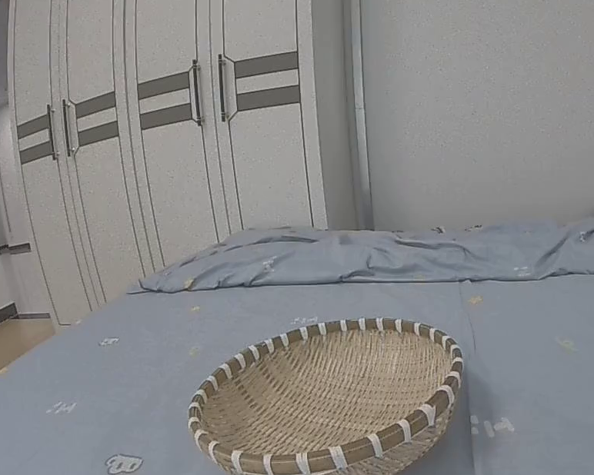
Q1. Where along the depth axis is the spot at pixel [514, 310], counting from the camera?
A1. 24.3 in

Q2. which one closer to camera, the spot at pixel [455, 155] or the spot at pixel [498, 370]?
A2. The spot at pixel [498, 370]

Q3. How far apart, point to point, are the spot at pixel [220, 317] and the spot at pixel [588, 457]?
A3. 28.5 in

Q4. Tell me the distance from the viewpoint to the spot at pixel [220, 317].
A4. 33.7 in

